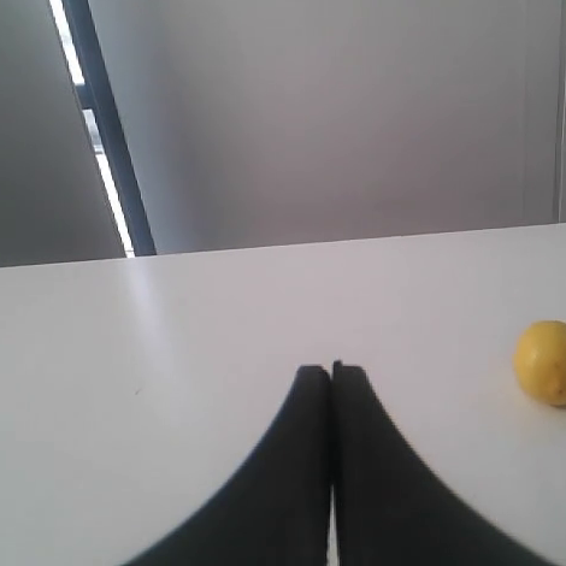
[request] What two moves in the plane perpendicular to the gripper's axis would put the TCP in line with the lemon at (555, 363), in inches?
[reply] 6.1 in right, then 5.5 in down
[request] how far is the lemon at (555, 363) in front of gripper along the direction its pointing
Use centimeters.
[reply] Roughly 24.7 cm
